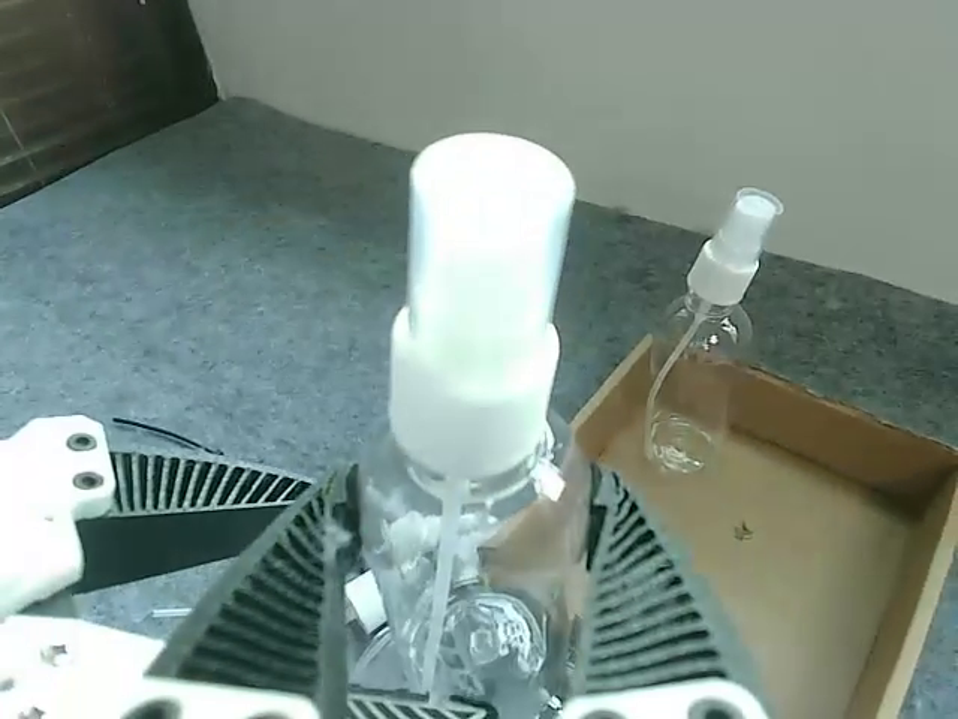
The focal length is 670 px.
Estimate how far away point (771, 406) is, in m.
0.333
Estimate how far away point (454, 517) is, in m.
0.107
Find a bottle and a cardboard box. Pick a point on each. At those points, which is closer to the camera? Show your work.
Bottle: at (704, 333), depth ≈ 28.0 cm
Cardboard box: at (819, 528), depth ≈ 31.1 cm
Depths: 28.0 < 31.1
Closer to the camera: bottle
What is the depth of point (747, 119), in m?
0.412
